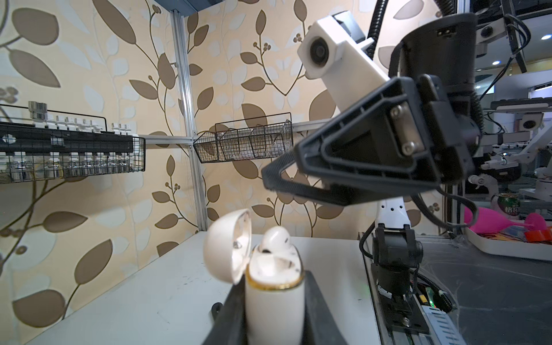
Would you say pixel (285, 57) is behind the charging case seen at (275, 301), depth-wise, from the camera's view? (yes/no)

yes

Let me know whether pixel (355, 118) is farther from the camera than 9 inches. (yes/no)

no

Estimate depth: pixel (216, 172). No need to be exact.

approx. 93 centimeters

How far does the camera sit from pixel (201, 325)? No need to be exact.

approx. 41 centimeters

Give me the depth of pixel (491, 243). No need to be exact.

approx. 53 centimeters

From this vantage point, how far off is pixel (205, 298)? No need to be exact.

approx. 48 centimeters

